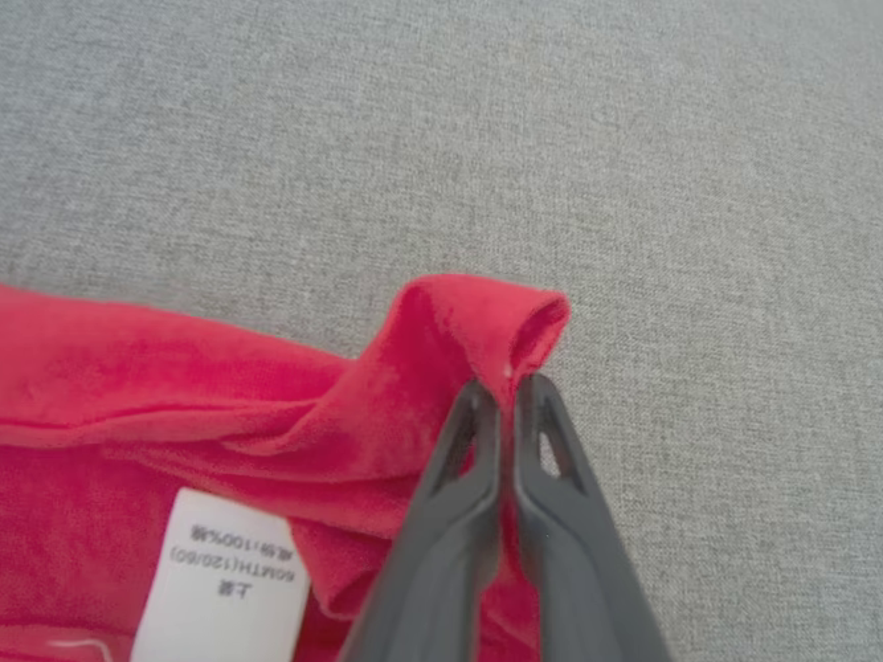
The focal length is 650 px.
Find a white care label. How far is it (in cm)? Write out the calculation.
Position in the image: (227, 600)
Opposite edges: (154, 579), (300, 621)
Size in the image = √((300 - 154)² + (621 - 579)²) = 152 px
Physical size ≈ 2.6 cm
Depth = focal length · physical size / size in the image = 650 · 2.6 / 152 = 11.1 cm
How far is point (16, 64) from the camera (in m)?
0.169
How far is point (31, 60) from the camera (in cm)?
17.1
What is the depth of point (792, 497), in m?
0.174
